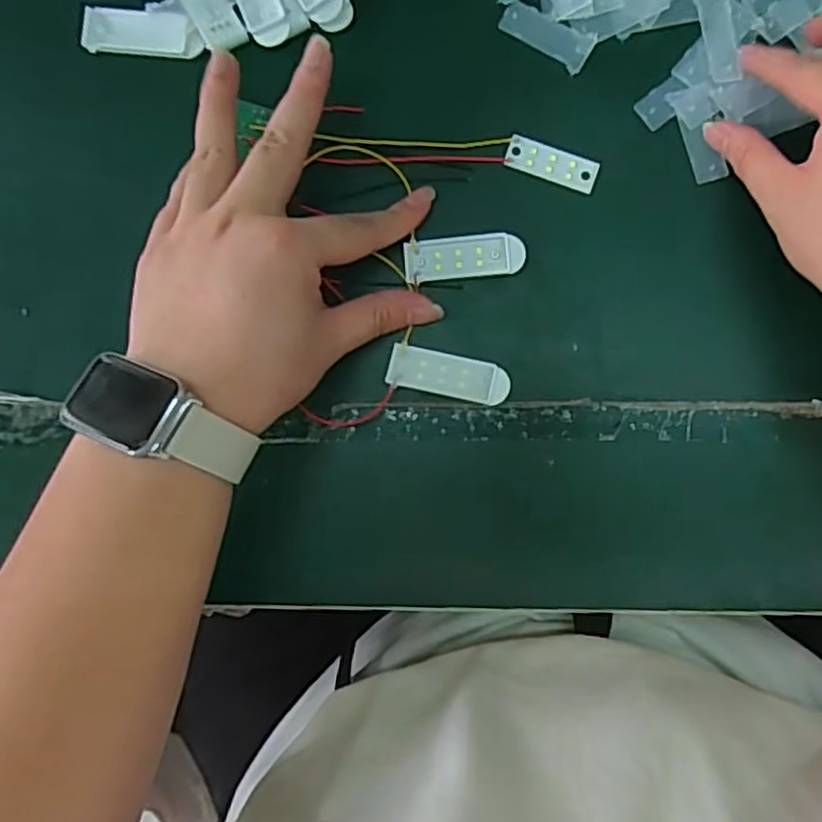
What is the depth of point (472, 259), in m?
0.341
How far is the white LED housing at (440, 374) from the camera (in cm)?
33.9
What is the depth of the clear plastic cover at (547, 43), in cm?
35.2
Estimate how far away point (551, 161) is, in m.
0.347
